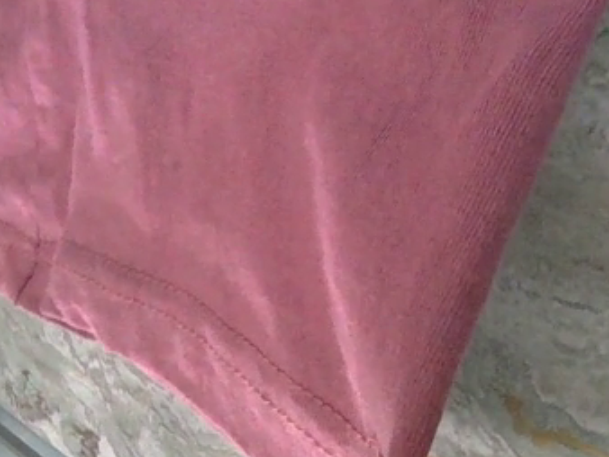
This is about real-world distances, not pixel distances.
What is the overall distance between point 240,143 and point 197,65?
0.019 meters

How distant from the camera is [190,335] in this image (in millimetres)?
159

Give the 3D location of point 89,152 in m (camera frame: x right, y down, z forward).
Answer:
(-0.050, -0.018, 0.174)

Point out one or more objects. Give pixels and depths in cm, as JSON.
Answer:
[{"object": "maroon cloth", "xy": [267, 117], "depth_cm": 13.4}]

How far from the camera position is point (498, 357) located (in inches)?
4.47

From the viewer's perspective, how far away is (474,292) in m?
0.101

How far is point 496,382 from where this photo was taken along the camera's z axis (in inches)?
4.52

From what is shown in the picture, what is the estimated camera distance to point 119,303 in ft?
0.566

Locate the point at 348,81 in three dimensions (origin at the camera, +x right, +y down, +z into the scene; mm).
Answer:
(8, -25, 118)

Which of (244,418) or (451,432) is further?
(244,418)

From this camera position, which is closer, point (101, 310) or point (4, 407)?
point (101, 310)

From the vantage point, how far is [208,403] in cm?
15.8

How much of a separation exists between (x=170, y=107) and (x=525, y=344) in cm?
8.9

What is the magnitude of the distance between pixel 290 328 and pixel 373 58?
5.5 cm

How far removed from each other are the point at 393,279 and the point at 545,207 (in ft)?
0.088

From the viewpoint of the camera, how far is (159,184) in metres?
0.160

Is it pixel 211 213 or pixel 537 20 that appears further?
pixel 211 213

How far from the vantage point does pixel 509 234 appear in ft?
0.327
